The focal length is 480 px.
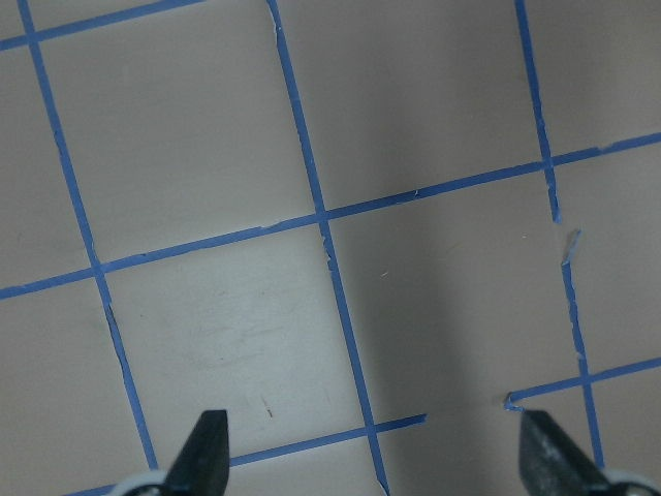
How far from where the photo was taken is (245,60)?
1.576 feet

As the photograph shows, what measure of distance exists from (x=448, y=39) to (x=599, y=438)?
0.464 m

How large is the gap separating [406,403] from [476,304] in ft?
0.436

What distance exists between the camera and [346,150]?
0.492 m

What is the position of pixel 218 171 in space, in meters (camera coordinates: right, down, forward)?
(-0.120, -0.078, 0.492)

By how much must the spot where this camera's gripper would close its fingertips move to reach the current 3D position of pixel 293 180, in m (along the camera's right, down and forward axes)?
(-0.055, -0.128, 0.334)

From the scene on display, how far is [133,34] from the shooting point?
1.559 feet

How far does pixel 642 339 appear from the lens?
0.521 meters

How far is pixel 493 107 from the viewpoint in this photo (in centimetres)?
49.1

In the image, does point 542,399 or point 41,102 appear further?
point 542,399

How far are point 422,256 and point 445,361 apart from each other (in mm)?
118

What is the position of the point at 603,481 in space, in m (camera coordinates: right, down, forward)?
(0.063, 0.055, 0.111)

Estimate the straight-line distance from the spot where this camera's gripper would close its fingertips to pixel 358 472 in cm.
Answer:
41.7

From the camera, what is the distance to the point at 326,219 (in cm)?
50.0

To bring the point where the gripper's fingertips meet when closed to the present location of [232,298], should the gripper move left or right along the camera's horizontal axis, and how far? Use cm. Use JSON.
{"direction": "left", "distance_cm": 12.0}

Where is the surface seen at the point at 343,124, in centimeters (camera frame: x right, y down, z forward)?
(0.8, -12.6, 48.9)

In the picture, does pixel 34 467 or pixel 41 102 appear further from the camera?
pixel 34 467

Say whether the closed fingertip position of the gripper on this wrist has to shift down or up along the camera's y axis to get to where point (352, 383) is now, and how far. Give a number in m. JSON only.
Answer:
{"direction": "down", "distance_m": 0.090}

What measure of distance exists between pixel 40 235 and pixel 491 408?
1.688 ft

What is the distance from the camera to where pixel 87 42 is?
47.5cm

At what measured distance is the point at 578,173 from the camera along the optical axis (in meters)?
0.500

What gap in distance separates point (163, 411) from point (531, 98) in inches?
20.11

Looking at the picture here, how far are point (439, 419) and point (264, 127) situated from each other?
365 mm

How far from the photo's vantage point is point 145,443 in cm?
52.2
